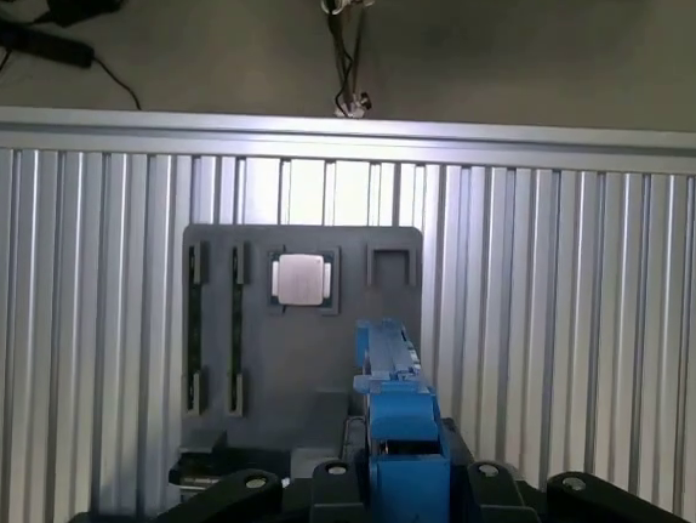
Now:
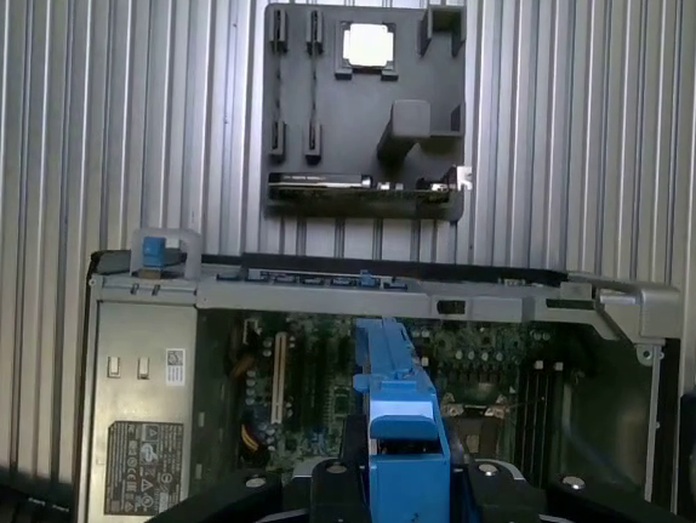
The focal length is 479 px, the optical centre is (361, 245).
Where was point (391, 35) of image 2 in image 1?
[328, 267]
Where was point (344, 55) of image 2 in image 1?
[273, 291]
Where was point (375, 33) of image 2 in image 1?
[309, 267]
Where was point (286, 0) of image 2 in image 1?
[210, 219]
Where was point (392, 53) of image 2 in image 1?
[329, 289]
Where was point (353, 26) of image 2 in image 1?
[283, 257]
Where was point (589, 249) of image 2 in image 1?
hidden
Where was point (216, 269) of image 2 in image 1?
out of view
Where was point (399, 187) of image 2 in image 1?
hidden
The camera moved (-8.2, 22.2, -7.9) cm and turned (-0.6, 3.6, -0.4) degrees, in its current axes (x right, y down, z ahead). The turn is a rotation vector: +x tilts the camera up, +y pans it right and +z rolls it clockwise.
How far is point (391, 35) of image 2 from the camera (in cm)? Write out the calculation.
Same point in image 1: (328, 267)
Lens distortion: small
Corrected for the turn = (328, 267) rotated by (0.6, -3.6, 0.4) degrees = (297, 262)
Parallax in y = 262 - 35 = 227 px
Pixels from centre = 262 - 245 = 17 px
Depth = (focal length * move down - pixels from centre * move ahead) / parallax = (479 * 22.2 - 17 * (-7.9)) / 227 = (10633.8 - (-134.3)) / 227 = 10768.1 / 227 = 47.4 cm
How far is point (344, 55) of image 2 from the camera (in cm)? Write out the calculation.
Same point in image 1: (273, 291)
Lens distortion: small
Corrected for the turn = (273, 291) rotated by (0.6, -3.6, 0.4) degrees = (241, 286)
Parallax in y = 286 - 55 = 231 px
Pixels from centre = 286 - 245 = 41 px
Depth = (focal length * move down - pixels from centre * move ahead) / parallax = (479 * 22.2 - 41 * (-7.9)) / 231 = (10633.8 - (-323.9)) / 231 = 10957.7 / 231 = 47.4 cm
